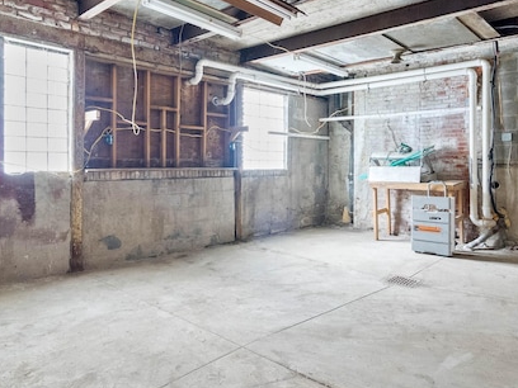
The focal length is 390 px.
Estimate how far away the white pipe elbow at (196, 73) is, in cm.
546.5
